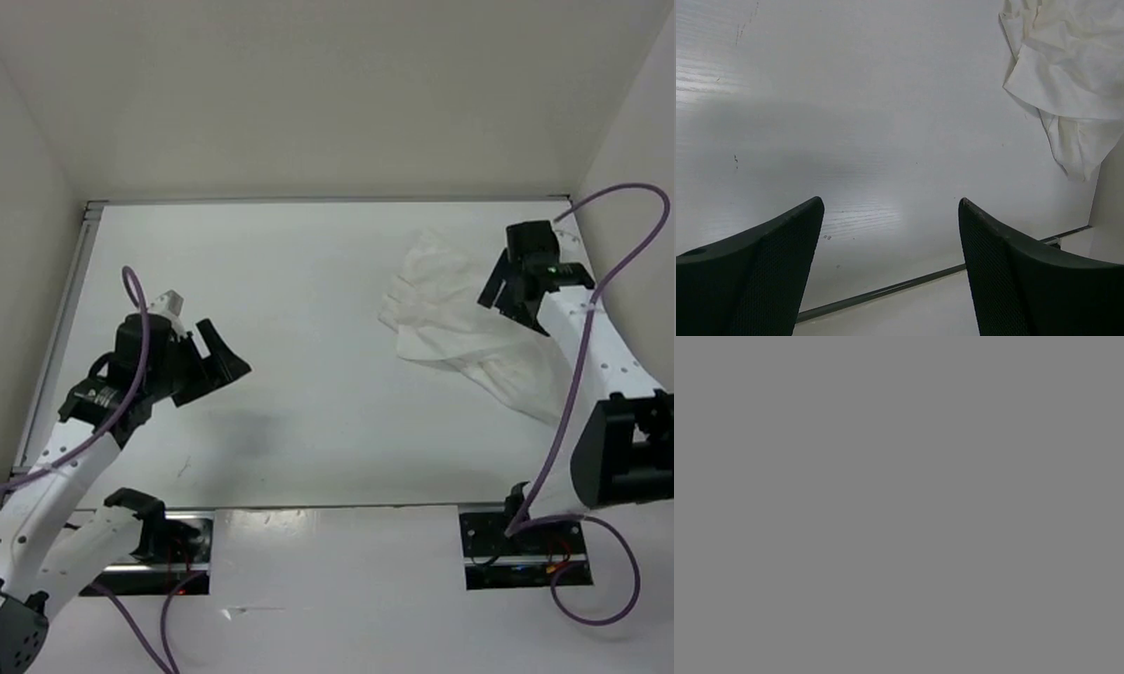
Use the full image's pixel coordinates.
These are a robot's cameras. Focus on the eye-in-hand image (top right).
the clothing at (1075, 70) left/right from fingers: right: 27.1 cm
